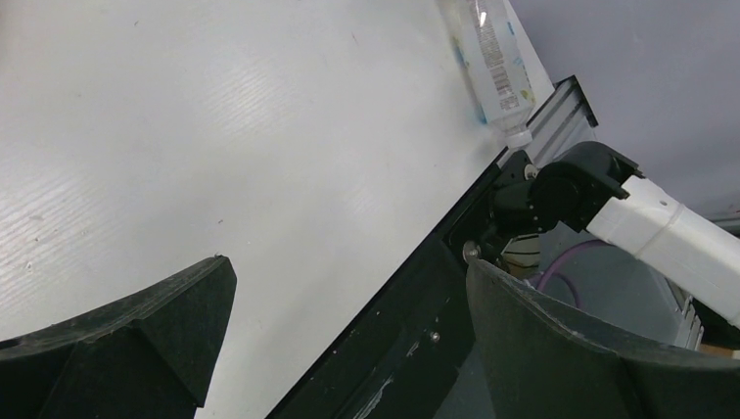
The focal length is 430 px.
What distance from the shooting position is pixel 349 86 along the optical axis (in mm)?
432

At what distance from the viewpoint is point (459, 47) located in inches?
20.78

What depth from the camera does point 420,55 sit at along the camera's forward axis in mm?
498

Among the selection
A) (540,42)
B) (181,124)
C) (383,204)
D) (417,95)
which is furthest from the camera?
(540,42)

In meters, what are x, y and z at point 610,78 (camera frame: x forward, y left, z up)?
(0.660, -0.370, 0.201)

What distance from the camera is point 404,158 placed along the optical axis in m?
0.461

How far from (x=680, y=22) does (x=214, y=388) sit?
2.306 feet

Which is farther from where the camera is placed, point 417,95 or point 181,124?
point 417,95

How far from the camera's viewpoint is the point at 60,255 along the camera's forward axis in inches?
10.79

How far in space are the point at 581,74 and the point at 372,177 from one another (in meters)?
0.454

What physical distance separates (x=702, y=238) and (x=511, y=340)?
0.363 metres

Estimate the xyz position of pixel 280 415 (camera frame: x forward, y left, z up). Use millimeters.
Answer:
(342, 74, -169)

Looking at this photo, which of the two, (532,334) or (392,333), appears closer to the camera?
(532,334)

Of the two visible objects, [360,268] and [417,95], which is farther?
[417,95]

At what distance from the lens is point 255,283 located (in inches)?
13.65

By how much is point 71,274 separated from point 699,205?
0.843 m

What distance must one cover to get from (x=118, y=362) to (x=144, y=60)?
310 millimetres

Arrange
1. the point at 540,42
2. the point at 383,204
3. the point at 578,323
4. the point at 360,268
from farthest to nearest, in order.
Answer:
the point at 540,42
the point at 383,204
the point at 360,268
the point at 578,323

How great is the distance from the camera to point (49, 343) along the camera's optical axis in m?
0.072

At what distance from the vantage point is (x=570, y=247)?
2.021ft

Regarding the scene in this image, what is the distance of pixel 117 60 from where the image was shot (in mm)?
313

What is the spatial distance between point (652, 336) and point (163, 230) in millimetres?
786

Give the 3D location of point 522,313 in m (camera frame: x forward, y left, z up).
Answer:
(0.096, -0.035, -0.024)
